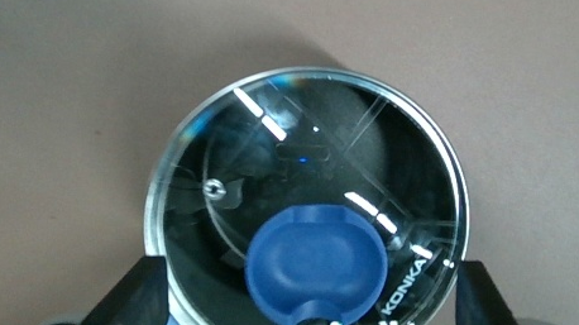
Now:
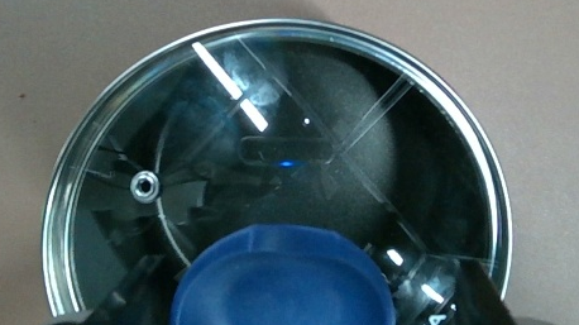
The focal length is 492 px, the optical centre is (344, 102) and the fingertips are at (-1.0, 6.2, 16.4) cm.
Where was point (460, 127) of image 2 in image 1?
[426, 129]
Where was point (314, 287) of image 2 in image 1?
[335, 244]
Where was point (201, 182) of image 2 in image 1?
[240, 180]
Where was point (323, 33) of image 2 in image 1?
[323, 74]
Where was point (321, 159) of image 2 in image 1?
[330, 158]
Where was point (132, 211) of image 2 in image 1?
[192, 207]
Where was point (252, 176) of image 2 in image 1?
[282, 173]
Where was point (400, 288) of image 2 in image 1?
[391, 243]
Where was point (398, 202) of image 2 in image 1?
[389, 185]
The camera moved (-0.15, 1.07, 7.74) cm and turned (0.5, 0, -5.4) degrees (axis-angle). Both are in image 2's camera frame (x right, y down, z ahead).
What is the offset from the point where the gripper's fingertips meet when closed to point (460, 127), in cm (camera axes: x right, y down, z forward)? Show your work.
Match in image 1: (426, 129)
Lens distortion: small
Corrected for the turn = (426, 129) rotated by (-0.5, 0, 5.4) degrees = (423, 141)
Parallax in x = 423 - 460 = -37 px
Pixels from centre = 423 - 344 = 79 px
Depth = (focal length · move right - pixels from centre · move ahead) / parallax = (492 · (-0.15) - 79 · 7.74) / (-37) = (-73.8 - 611.46) / (-37) = -685.26 / (-37) = 18.5 cm
Right of the camera = (x - centre x) · depth / focal length = (460 - 344) · 18.5 / 492 = 4.4 cm
Down from the camera = (y - centre y) · depth / focal length = (127 - 102) · 18.5 / 492 = 0.9 cm
From the fingertips = (right, down, depth) - fingertips = (4.4, 0.9, 18.5) - (-1.0, 6.2, 16.4) = (5.4, -5.3, 2.1) cm
Would closing now pinch that exact spot? no
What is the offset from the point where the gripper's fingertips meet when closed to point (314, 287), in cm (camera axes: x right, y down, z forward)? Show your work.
Match in image 1: (335, 244)
Lens distortion: small
Corrected for the turn = (335, 244) rotated by (-0.5, 0, 5.4) degrees = (321, 247)
Parallax in y = 247 - 287 = -40 px
Pixels from centre = 247 - 102 = 145 px
Depth = (focal length · move down - pixels from centre · move ahead) / parallax = (492 · 1.07 - 145 · 7.74) / (-40) = (526.44 - 1122.3) / (-40) = -595.86 / (-40) = 14.9 cm
Right of the camera = (x - centre x) · depth / focal length = (314 - 344) · 14.9 / 492 = -0.9 cm
Down from the camera = (y - centre y) · depth / focal length = (287 - 102) · 14.9 / 492 = 5.6 cm
From the fingertips = (right, down, depth) - fingertips = (-0.9, 5.6, 14.9) - (-1.0, 6.2, 16.4) = (0.1, -0.6, -1.5) cm
Would closing now pinch that exact spot? yes
